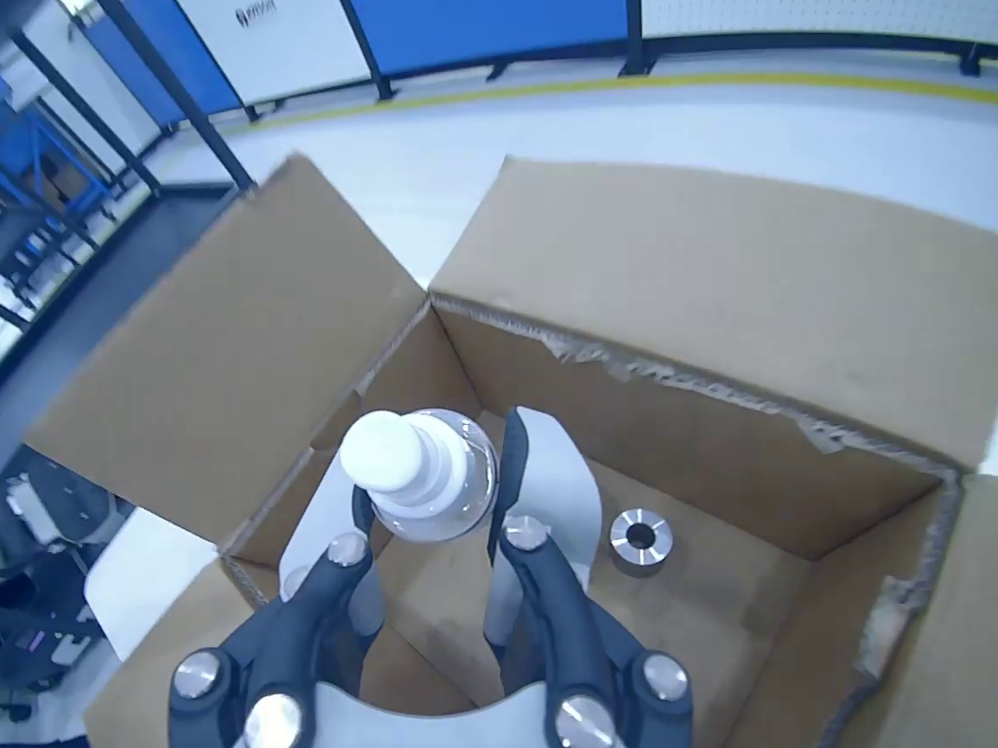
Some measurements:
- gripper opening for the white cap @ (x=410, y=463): 3.0 centimetres
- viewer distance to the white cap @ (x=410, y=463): 8.9 centimetres
